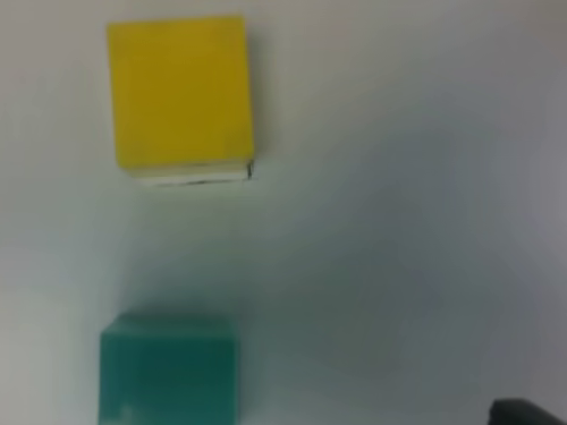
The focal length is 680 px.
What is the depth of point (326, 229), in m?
0.233
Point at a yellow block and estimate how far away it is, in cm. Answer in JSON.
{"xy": [179, 95], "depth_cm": 19.3}
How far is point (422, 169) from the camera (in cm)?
23.4
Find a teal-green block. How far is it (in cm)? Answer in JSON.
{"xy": [166, 391], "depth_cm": 19.3}
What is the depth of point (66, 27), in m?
0.234
